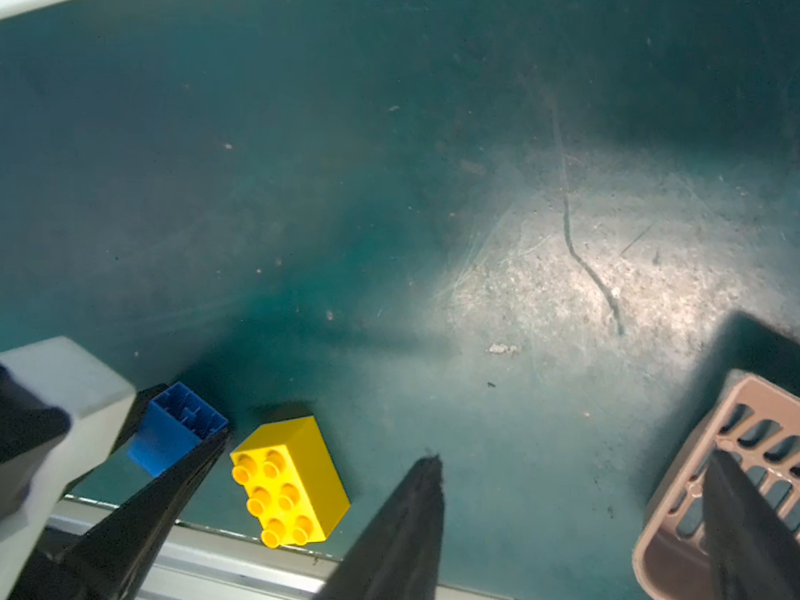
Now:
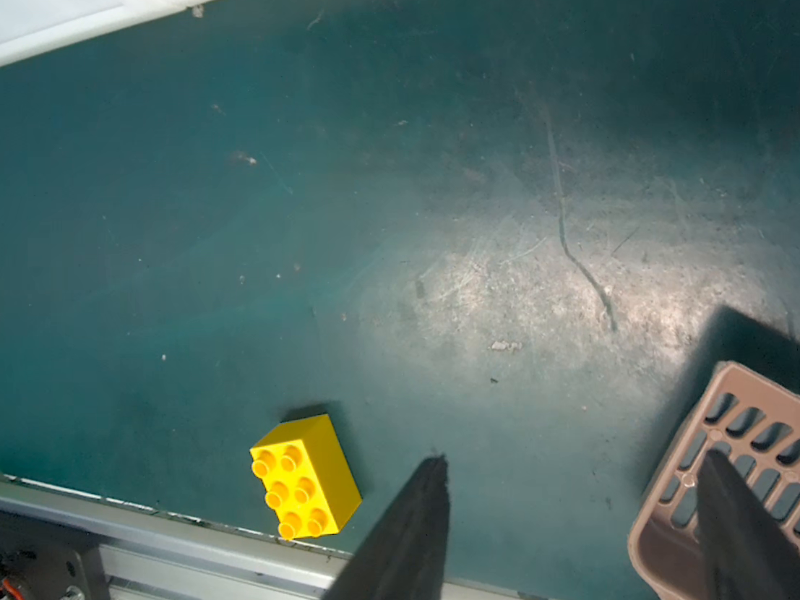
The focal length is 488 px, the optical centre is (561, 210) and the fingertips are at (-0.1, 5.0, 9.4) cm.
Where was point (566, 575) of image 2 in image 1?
[565, 582]
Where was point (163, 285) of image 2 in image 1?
[133, 279]
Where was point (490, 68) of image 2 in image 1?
[491, 50]
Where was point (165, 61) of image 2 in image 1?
[126, 34]
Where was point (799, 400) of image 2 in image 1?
out of view
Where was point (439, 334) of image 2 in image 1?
[433, 335]
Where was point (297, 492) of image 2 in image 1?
[280, 499]
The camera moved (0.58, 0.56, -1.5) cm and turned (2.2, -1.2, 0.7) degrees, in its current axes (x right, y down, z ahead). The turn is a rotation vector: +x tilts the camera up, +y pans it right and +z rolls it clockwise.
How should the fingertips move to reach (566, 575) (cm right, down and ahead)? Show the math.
In image 1: (565, 582)
Lens distortion: small
Without the rotation = (565, 582) rotated by (-2.2, 1.2, -0.7) degrees = (580, 613)
Shift in y = 613 - 575 = 38 px
Pixels from centre = 613 - 210 = 403 px
Depth = (focal length * move down - pixels from centre * move ahead) / shift = (488 * 0.56 - 403 * (-1.5)) / 38 = (273.28 - (-604.5)) / 38 = 877.78 / 38 = 23.1 cm
Right of the camera: about 0.2 cm
Down from the camera: about 16.2 cm
From the fingertips = (right, down, depth) - fingertips = (0.2, 16.2, 23.1) - (-0.1, 5.0, 9.4) = (0.3, 11.2, 13.7) cm
Is that point where the fingertips would close? no
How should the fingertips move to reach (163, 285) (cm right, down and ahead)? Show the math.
In image 1: (133, 279)
Lens distortion: small
Without the rotation = (133, 279) rotated by (-2.2, 1.2, -0.7) degrees = (149, 302)
Shift in y = 302 - 285 = 17 px
Pixels from centre = 302 - 210 = 92 px
Depth = (focal length * move down - pixels from centre * move ahead) / shift = (488 * 0.56 - 92 * (-1.5)) / 17 = (273.28 - (-138)) / 17 = 411.28 / 17 = 24.2 cm
Right of the camera: about -19.8 cm
Down from the camera: about 3.5 cm
From the fingertips = (right, down, depth) - fingertips = (-19.8, 3.5, 24.2) - (-0.1, 5.0, 9.4) = (-19.7, -1.5, 14.8) cm
Is that point where the fingertips would close? no
